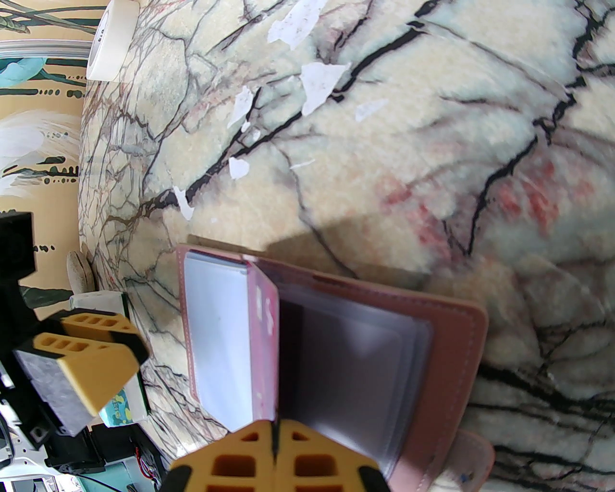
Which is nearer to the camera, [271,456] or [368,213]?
[271,456]

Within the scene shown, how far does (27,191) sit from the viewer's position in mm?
516

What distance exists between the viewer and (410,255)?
0.088 m

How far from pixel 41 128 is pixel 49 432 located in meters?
0.669

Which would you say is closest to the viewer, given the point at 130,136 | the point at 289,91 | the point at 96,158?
the point at 289,91

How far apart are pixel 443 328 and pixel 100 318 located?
0.185 metres

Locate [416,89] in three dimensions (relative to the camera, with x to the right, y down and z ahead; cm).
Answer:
(4.1, -4.7, 7.9)

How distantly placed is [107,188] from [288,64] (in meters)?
0.295

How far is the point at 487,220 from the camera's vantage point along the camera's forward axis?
70mm

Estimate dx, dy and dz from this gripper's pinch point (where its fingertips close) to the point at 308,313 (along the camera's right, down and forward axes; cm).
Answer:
(0.8, -2.7, 1.8)

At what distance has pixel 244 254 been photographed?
0.143 metres

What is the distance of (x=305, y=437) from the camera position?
74 millimetres

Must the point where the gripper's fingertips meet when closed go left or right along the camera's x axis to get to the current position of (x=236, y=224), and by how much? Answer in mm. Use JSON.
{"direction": "left", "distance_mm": 21}

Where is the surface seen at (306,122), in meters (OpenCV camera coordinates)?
(0.010, -0.046, 0.112)

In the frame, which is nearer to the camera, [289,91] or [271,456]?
[271,456]

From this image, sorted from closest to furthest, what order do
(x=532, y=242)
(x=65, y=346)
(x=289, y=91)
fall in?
(x=532, y=242) → (x=289, y=91) → (x=65, y=346)

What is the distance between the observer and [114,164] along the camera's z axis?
309mm

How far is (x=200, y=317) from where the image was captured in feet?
0.525

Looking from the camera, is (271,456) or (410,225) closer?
(271,456)

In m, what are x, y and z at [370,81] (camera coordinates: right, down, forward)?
(0.030, -0.054, 0.090)

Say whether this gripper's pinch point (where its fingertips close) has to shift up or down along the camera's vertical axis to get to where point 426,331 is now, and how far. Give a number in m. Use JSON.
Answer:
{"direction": "up", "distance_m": 0.027}

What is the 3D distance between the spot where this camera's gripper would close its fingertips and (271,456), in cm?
2.6

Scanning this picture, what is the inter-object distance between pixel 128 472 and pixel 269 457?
87.7 cm

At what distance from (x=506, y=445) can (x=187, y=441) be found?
25.0 cm

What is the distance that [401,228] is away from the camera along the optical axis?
89 millimetres

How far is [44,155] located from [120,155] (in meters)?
0.445

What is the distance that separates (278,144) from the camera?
0.124 metres
